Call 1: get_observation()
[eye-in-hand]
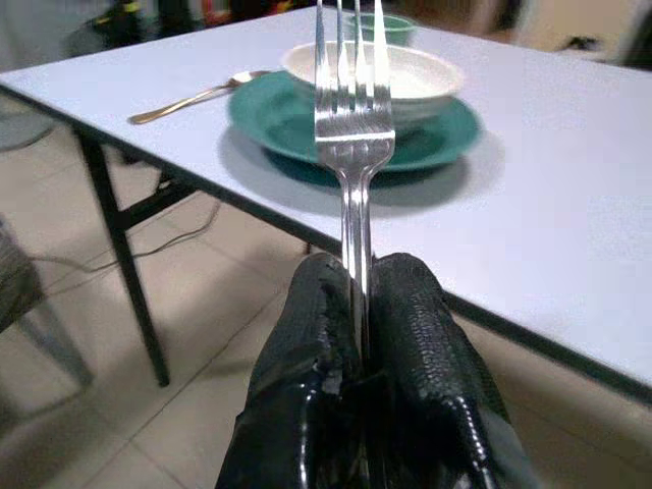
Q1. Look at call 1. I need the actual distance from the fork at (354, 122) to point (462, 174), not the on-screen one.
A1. About 0.232 m.

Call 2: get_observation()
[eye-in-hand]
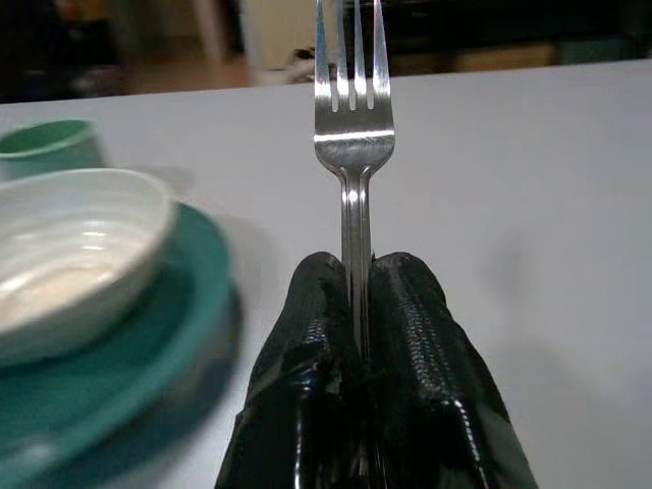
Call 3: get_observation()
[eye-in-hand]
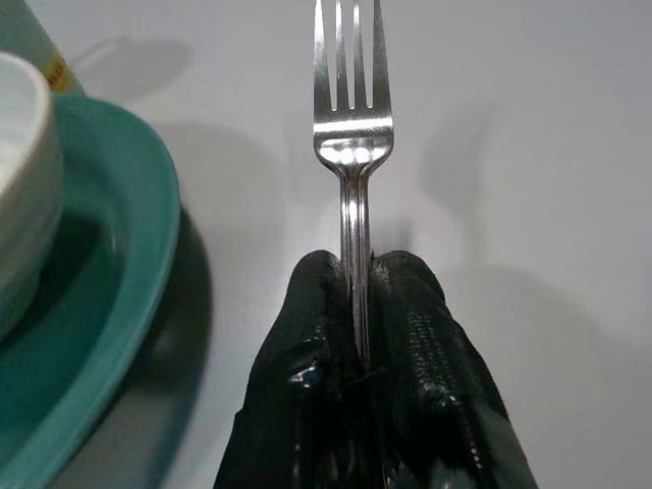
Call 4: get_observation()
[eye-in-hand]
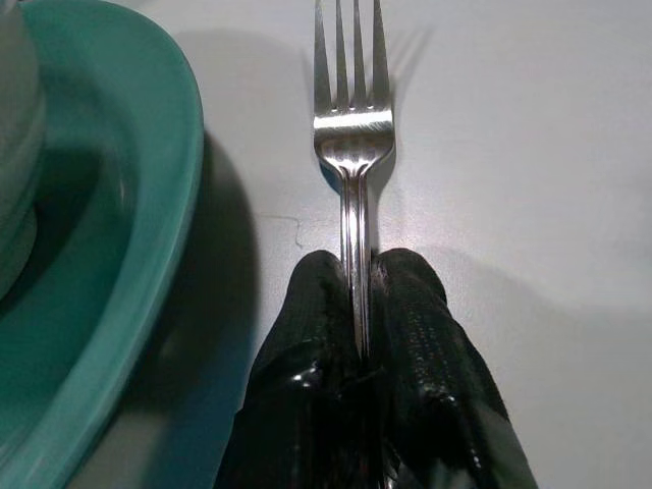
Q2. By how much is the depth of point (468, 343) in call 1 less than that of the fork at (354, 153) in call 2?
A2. 0.055 m.

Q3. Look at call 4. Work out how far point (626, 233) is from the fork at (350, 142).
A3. About 0.070 m.

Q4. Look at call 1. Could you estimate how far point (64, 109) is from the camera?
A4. About 0.397 m.

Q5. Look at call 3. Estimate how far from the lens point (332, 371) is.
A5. About 0.064 m.

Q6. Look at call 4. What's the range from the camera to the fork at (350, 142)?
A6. About 0.108 m.

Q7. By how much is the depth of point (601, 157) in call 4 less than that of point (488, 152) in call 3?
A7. 0.057 m.

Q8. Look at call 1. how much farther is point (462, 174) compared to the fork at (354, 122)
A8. About 0.208 m.

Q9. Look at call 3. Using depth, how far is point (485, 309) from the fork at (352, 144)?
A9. About 0.064 m.

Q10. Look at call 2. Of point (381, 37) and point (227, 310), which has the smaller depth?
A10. Point (381, 37).

